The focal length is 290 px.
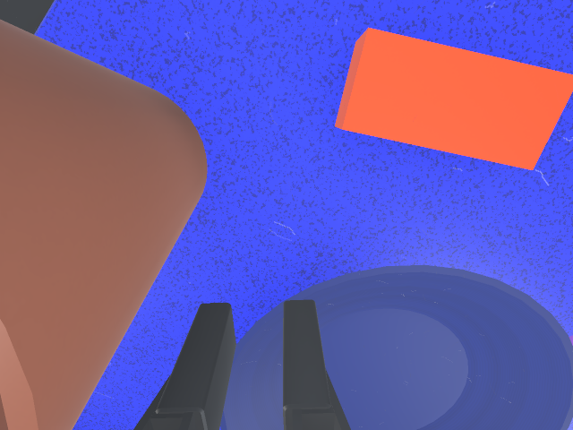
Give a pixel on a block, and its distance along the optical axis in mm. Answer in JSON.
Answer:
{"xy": [451, 98], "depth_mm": 91}

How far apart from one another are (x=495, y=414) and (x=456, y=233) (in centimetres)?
10.2

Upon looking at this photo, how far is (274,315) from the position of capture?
115mm

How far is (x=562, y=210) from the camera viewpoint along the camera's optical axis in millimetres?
122

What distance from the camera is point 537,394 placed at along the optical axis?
0.439 ft

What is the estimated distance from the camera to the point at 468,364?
0.481ft

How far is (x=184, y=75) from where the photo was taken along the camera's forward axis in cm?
10.8

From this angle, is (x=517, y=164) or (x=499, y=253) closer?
(x=517, y=164)

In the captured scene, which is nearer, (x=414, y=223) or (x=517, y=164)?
(x=517, y=164)

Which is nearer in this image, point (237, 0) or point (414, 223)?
point (237, 0)

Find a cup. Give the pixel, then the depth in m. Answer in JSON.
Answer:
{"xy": [80, 219], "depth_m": 0.035}

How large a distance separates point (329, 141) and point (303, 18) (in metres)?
0.043

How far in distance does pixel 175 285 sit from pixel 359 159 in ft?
0.343

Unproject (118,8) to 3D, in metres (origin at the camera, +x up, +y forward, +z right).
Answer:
(0.073, 0.101, -0.059)

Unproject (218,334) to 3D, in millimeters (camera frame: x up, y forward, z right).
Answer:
(-32, 78, -18)

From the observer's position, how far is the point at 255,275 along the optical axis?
0.450 feet

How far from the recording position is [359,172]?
119mm

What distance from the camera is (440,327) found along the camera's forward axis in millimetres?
139

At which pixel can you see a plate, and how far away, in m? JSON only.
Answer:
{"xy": [416, 355], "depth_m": 0.146}

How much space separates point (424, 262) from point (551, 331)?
0.052 meters
